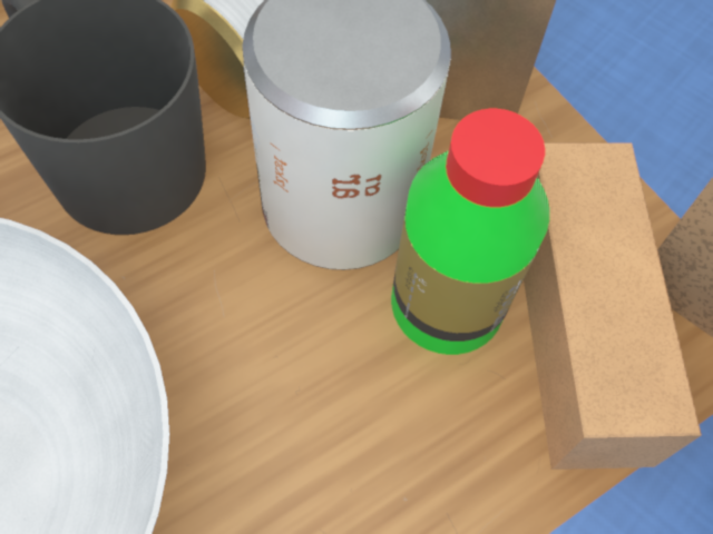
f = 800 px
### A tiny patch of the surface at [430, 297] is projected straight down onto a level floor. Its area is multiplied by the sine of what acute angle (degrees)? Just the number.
0

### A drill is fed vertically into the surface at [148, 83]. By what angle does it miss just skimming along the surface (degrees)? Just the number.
4

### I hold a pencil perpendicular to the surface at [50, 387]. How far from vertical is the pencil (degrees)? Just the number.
35

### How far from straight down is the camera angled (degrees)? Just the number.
28

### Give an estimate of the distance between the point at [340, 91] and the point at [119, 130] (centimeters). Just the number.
16.1

